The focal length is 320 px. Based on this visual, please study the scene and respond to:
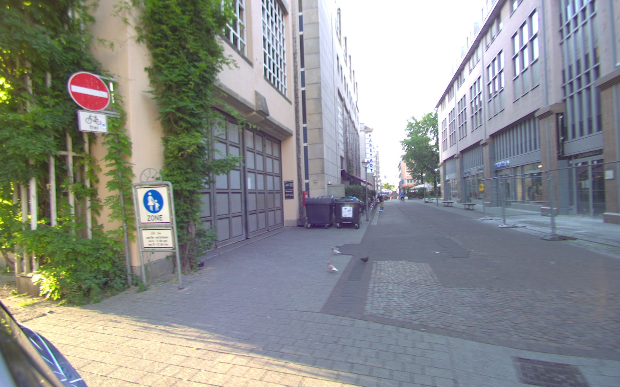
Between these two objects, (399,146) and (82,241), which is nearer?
(82,241)

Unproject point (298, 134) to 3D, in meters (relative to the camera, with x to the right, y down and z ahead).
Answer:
(-0.35, -2.87, 16.35)

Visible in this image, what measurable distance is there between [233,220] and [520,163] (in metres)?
19.6

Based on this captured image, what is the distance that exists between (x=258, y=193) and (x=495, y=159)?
2171 centimetres

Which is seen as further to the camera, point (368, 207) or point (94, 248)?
point (368, 207)

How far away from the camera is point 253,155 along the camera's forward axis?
1276 cm

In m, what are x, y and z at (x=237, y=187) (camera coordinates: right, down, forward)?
(-2.34, -0.17, 11.15)

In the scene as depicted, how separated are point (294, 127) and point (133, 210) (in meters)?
11.4

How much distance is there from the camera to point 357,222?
14.7 m

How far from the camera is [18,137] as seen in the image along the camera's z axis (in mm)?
4695

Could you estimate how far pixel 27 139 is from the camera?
472 cm

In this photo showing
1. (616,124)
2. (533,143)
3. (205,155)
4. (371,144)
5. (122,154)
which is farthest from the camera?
(371,144)

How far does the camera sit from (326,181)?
17.9 metres

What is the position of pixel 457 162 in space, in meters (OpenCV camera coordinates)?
(17.46, -3.33, 36.87)

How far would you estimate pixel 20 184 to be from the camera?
547 centimetres

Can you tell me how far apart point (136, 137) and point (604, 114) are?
1677cm

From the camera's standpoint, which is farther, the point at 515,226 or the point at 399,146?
the point at 399,146

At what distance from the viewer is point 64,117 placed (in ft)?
16.9

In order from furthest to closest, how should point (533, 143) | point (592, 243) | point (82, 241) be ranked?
point (533, 143) > point (592, 243) > point (82, 241)

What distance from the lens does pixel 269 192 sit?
1429 centimetres

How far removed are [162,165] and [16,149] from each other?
2.16 meters

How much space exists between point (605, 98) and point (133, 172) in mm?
16273

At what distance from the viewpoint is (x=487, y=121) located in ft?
86.4
